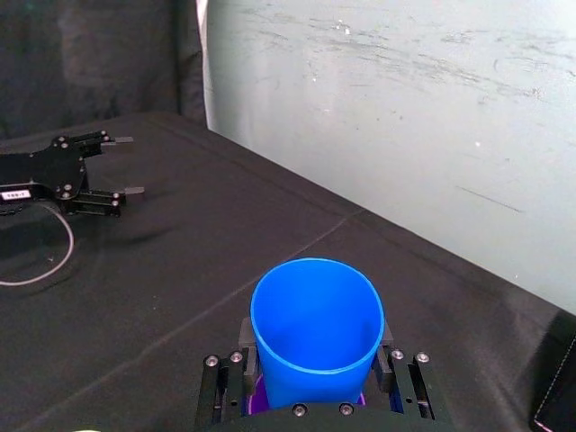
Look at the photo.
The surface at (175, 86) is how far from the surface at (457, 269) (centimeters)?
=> They're about 72.6 cm apart.
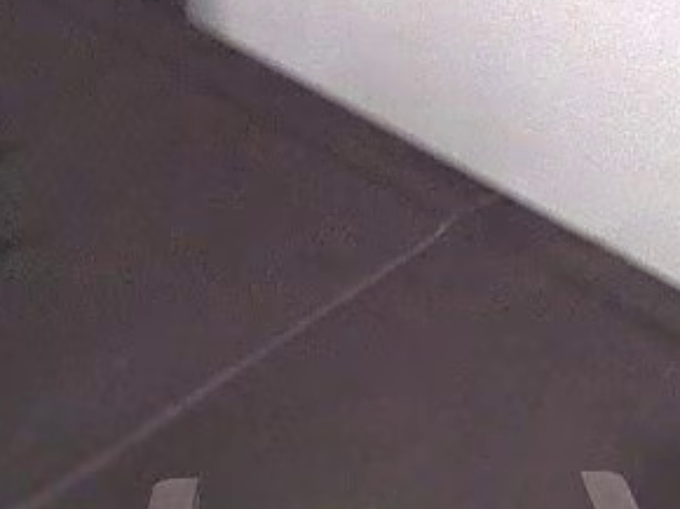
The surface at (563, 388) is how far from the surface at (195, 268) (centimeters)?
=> They're about 18.6 cm apart.
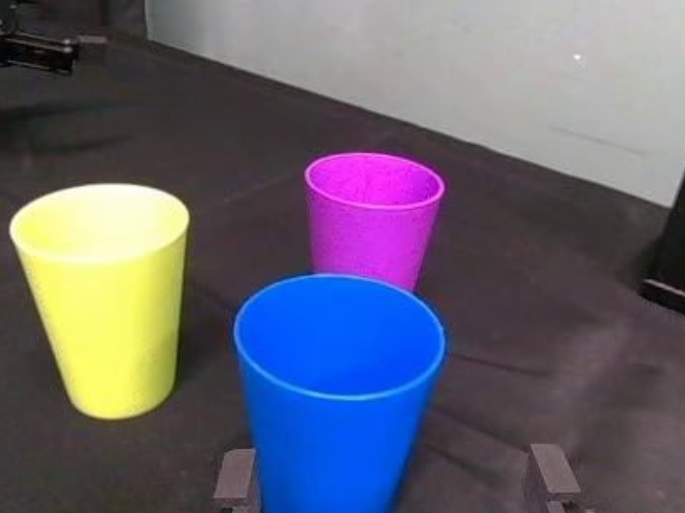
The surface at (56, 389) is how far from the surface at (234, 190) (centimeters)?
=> They're about 22.5 cm apart.
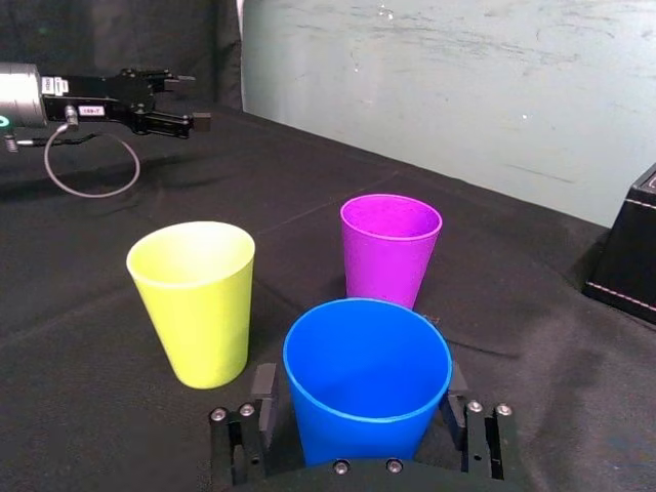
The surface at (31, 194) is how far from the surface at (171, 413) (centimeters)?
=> They're about 37.1 cm apart.
